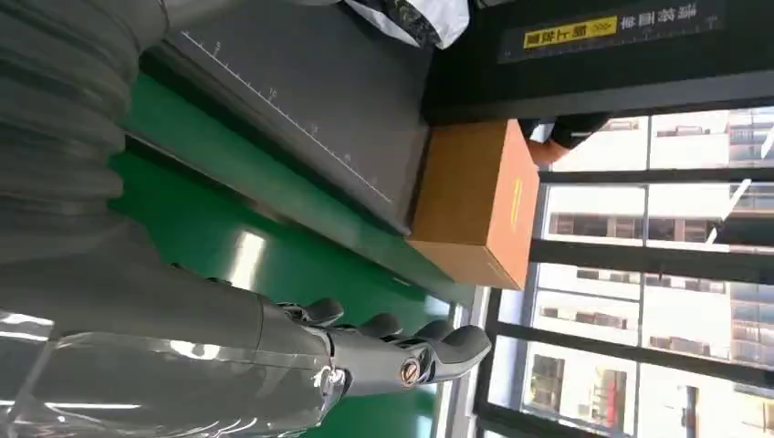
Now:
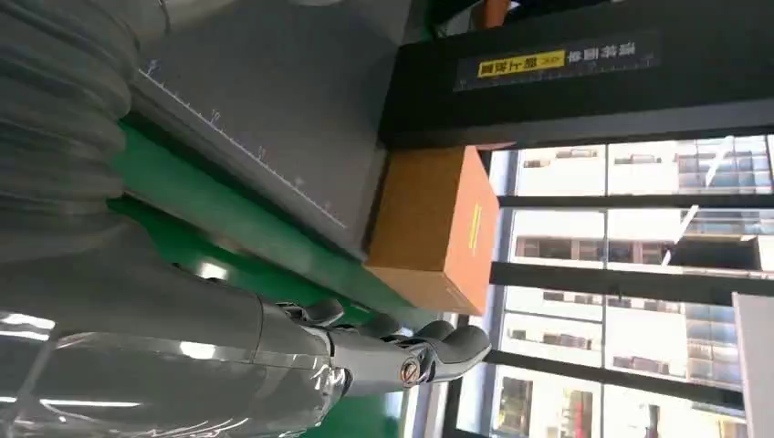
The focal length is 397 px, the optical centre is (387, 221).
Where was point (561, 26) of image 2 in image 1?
out of view
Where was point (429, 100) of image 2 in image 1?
[472, 74]
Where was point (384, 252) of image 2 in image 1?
[427, 227]
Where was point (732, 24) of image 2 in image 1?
out of view
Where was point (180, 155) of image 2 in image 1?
[239, 133]
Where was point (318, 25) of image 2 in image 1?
[363, 0]
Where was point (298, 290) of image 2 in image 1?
[342, 264]
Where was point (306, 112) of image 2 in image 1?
[353, 89]
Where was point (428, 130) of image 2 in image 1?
[471, 104]
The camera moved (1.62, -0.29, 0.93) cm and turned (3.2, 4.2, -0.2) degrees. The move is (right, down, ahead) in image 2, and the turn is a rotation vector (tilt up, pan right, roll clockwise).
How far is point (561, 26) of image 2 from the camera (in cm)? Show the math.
In image 1: out of view, so can't triangulate
Depth ≈ 43.8 cm
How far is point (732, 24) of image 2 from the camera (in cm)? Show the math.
In image 1: out of view, so can't triangulate
Depth ≈ 35.5 cm
